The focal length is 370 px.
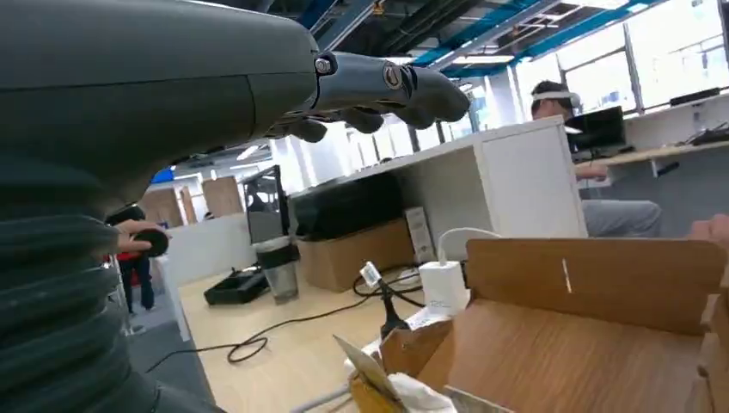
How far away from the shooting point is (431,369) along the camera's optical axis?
307mm

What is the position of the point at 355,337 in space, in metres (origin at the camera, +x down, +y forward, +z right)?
(0.187, 0.554, -0.027)

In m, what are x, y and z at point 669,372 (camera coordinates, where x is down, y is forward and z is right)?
(0.093, 0.212, 0.171)

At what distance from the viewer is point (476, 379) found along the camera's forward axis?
0.271m

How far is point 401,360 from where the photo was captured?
1.024 feet

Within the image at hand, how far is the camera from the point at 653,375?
215 millimetres

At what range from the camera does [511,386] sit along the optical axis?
0.251 m

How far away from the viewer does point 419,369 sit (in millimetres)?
314

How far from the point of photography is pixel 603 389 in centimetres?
22.0

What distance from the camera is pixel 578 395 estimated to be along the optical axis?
0.733ft

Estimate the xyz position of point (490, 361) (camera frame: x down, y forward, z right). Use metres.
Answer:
(0.113, 0.280, 0.089)

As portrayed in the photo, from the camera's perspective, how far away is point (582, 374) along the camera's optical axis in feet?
0.773
